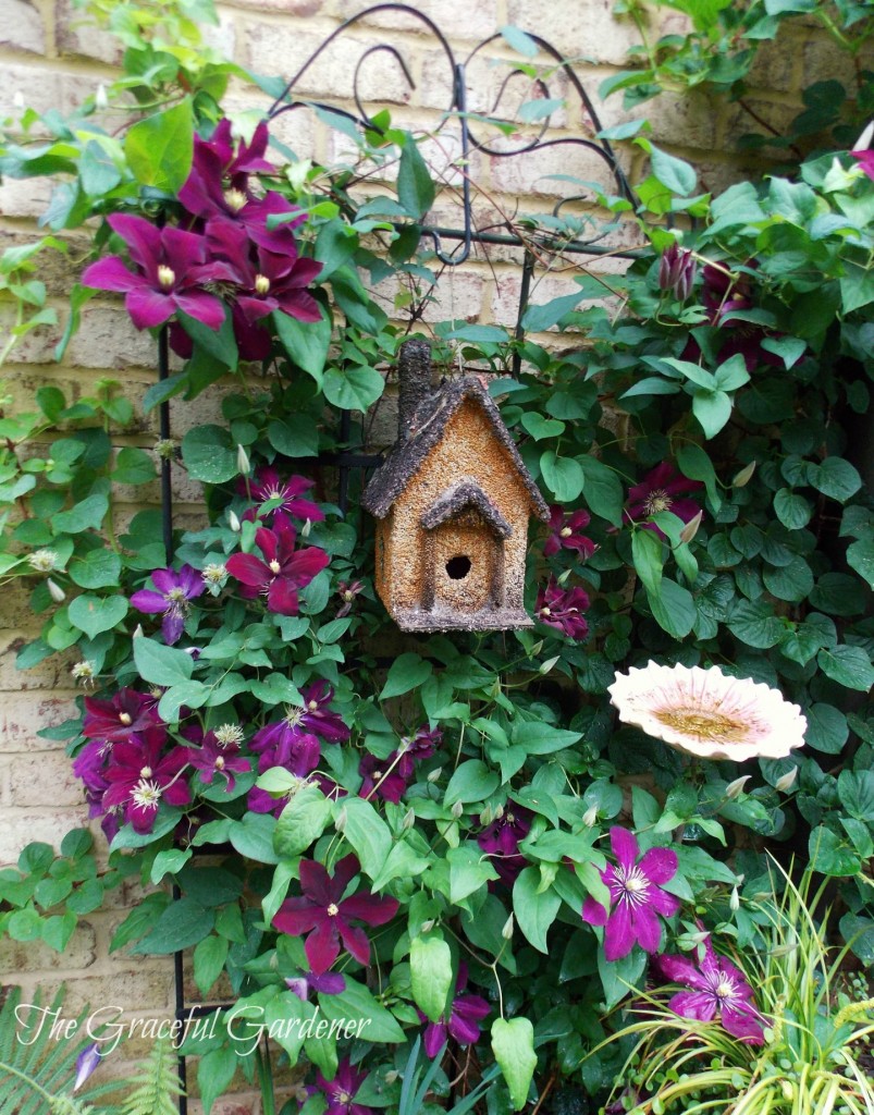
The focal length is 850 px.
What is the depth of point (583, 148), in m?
1.19
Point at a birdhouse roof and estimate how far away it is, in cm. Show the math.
Position in the image: (432, 436)
Edges: (364, 494), (502, 423)
Apparent span = √((502 - 364)² + (494 - 423)²) = 155 px
Real span ≈ 16.1 cm
Distance = focal length × real span / apparent span = 850 × 16.1 / 155 = 88.3 cm
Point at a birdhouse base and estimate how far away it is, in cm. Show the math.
Position in the image: (462, 620)
Edges: (395, 620), (533, 621)
Apparent span = √((533 - 395)² + (621 - 620)²) = 138 px
Real span ≈ 14.6 cm
Distance = focal length × real span / apparent span = 850 × 14.6 / 138 = 89.9 cm
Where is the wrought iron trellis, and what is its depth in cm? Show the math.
Position in the image: (440, 253)
Edges: (182, 1112), (494, 35)
Apparent span = √((494 - 182)² + (1112 - 35)²) = 1121 px
Real span ≈ 140.2 cm
Distance = focal length × real span / apparent span = 850 × 140.2 / 1121 = 106.3 cm
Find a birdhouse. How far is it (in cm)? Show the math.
Position in the image: (452, 507)
Edges: (427, 342), (463, 630)
Apparent span = √((463 - 427)² + (630 - 342)²) = 290 px
Real span ≈ 30.7 cm
Distance = focal length × real span / apparent span = 850 × 30.7 / 290 = 90.0 cm
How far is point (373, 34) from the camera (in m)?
1.08
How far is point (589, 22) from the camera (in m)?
1.15
